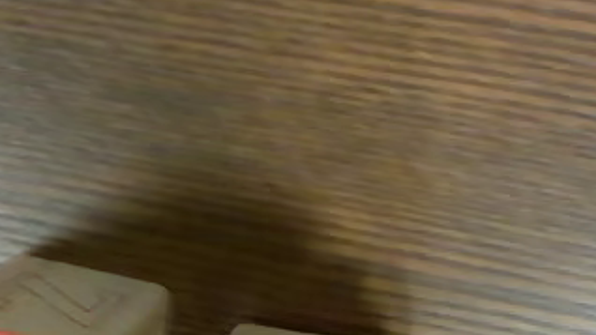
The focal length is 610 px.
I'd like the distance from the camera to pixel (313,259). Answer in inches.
~4.1 in
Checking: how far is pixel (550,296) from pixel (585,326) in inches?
~0.3 in
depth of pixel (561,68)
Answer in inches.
~3.9 in
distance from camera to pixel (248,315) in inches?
~4.2 in
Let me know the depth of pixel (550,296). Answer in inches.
~4.1 in
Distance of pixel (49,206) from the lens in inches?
~4.2 in
